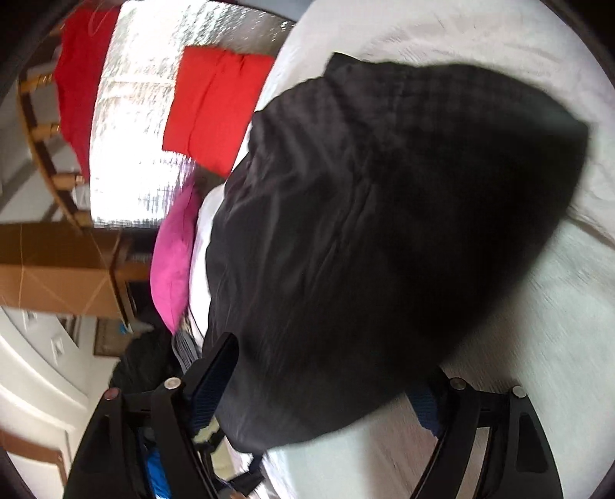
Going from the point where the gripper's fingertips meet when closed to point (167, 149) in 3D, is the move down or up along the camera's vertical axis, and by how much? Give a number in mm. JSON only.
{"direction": "up", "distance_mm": 472}

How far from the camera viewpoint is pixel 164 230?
1.942 feet

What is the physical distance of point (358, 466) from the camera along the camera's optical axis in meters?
0.13

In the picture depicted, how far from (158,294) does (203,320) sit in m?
0.17

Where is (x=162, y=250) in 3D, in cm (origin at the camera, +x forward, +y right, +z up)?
(55.2, -40.6, 5.1)

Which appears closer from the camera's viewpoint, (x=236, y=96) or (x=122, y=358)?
(x=236, y=96)

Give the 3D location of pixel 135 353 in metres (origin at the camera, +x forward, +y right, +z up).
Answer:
(0.660, -0.654, -0.314)

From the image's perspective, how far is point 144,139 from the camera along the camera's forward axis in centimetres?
61.0

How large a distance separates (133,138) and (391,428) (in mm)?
1027

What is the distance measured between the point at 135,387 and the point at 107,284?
48.1 centimetres

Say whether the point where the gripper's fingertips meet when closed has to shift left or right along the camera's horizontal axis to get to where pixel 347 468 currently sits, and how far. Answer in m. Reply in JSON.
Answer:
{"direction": "right", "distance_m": 0.029}

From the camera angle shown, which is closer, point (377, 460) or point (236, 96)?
point (377, 460)

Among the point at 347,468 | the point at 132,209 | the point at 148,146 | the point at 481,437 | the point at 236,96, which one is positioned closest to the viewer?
the point at 481,437

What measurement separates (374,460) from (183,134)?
88.8cm

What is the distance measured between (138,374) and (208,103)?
0.91 m

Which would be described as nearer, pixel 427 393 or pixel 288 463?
pixel 427 393

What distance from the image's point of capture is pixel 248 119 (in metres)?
0.51

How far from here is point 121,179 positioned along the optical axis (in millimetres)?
670

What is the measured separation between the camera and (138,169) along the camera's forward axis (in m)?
0.68

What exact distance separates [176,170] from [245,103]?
461 mm

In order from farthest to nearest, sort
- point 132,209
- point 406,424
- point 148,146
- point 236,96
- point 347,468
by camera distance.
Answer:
point 132,209 → point 148,146 → point 236,96 → point 347,468 → point 406,424

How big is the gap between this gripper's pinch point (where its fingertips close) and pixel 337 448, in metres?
0.12

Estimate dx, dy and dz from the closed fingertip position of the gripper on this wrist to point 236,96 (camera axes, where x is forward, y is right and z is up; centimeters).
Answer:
(35.3, -19.8, 49.6)

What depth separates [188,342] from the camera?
0.73 m

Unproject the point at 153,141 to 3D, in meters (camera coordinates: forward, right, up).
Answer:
(0.635, -0.585, 0.476)

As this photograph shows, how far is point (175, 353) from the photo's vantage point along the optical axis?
712 millimetres

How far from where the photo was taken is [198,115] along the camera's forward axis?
54.3 cm
